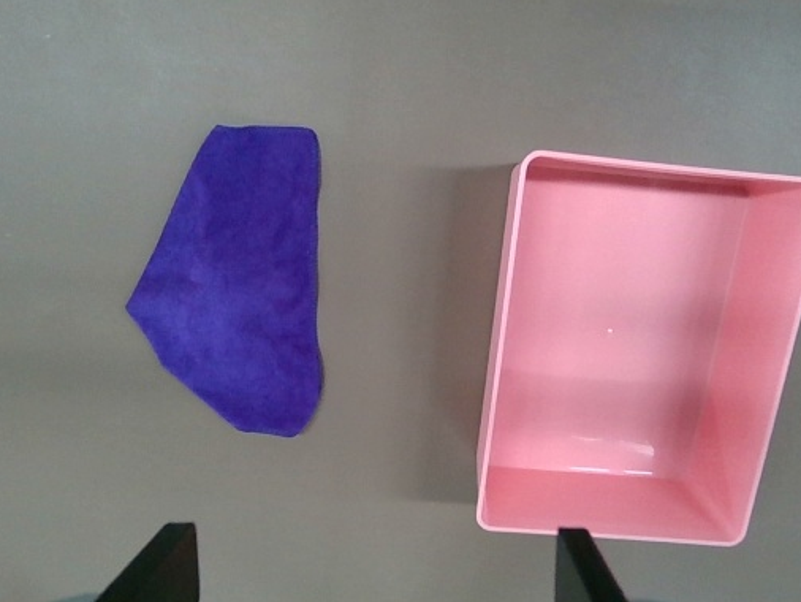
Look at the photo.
Question: In the photo, is the purple cloth at (223, 298) right or left of the pink bin at (652, 285)?
Answer: left

Question: Is the purple cloth at (223, 298) over 0.11 m across?
Answer: yes

